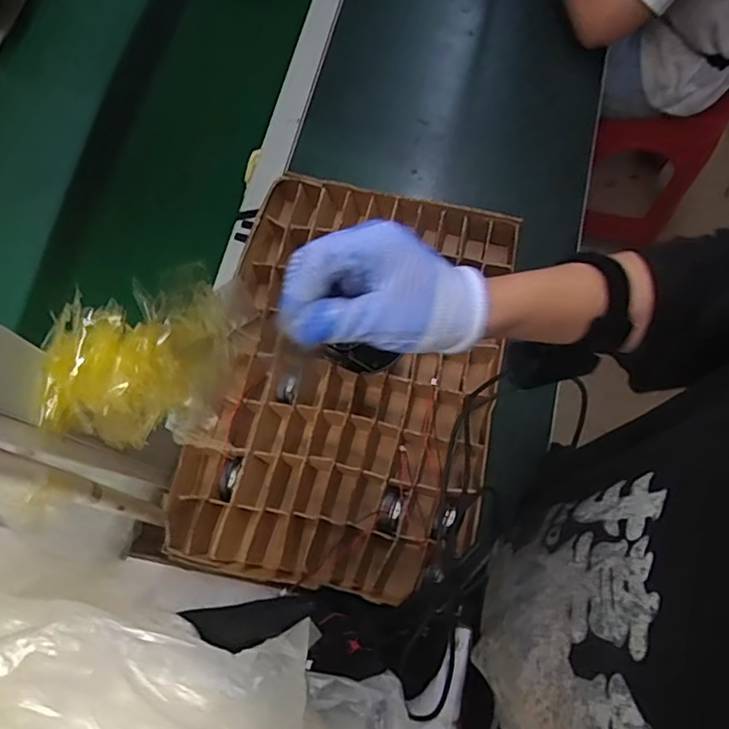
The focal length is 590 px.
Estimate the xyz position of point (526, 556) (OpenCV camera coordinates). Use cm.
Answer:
(11.4, 13.6, 41.3)

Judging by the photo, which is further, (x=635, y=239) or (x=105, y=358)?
(x=635, y=239)

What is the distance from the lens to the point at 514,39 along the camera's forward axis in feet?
2.899

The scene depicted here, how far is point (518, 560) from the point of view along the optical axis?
1.387 ft

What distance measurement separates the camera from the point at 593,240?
145.1 cm

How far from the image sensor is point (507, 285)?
36.7 cm

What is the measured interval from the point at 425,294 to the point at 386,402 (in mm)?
361

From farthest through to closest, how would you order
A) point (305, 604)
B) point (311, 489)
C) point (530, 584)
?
point (311, 489) > point (305, 604) > point (530, 584)

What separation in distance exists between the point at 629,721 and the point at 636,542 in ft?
0.276

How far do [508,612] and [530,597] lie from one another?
31 millimetres

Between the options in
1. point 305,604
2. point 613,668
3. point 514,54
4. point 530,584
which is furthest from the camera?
point 514,54

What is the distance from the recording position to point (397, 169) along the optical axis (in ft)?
2.640

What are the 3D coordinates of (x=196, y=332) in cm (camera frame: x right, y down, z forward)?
(-9.9, -1.9, 34.7)

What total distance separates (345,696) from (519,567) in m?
0.172

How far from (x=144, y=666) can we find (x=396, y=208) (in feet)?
1.882

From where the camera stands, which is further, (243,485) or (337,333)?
(243,485)

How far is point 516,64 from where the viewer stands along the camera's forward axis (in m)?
0.930

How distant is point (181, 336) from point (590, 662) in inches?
11.39

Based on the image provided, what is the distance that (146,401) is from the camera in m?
0.350

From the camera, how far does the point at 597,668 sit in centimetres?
30.8

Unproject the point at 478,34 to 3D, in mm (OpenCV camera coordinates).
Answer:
(176, -510, 905)

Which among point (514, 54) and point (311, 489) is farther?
point (514, 54)

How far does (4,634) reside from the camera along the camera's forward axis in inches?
14.16
